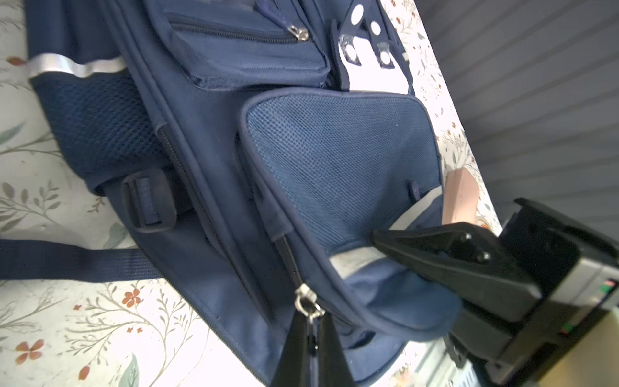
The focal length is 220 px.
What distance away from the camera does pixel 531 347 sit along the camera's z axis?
117mm

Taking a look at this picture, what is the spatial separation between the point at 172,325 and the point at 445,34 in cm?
78.2

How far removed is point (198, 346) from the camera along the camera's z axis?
196 millimetres

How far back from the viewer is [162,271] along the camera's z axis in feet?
0.552

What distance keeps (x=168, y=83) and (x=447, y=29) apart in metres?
0.703

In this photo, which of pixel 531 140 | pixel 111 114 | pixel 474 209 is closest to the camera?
pixel 111 114

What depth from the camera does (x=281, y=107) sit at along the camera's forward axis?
0.125m

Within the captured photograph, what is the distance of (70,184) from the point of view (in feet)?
0.563

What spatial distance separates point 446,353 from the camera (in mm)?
361

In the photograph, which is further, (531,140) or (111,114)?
(531,140)

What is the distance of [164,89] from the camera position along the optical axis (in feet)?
0.394

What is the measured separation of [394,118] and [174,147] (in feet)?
0.586

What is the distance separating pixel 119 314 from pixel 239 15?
0.756 ft

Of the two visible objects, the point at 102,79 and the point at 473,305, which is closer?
the point at 473,305

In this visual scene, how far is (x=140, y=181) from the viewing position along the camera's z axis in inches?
5.35

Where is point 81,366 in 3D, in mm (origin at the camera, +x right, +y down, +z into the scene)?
(-166, 117, 158)

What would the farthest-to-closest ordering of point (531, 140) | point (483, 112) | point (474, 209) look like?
point (483, 112), point (531, 140), point (474, 209)

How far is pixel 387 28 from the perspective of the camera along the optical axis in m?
0.254

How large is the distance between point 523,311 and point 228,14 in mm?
237

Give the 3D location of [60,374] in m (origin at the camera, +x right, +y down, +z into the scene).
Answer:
(-0.175, 0.119, 0.153)

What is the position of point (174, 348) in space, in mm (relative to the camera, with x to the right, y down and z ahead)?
(-116, 124, 187)

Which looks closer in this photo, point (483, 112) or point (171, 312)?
point (171, 312)

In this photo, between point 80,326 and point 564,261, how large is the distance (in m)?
0.305
